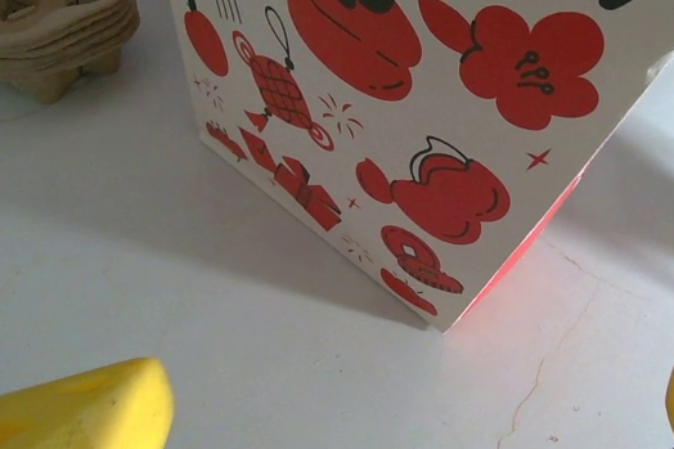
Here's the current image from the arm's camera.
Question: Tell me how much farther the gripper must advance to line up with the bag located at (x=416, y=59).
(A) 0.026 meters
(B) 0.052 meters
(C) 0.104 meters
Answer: (C)

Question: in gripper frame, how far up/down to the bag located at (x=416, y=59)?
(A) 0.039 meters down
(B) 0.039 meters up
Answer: (B)

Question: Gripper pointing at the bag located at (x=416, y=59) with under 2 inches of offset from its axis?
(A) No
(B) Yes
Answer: (B)

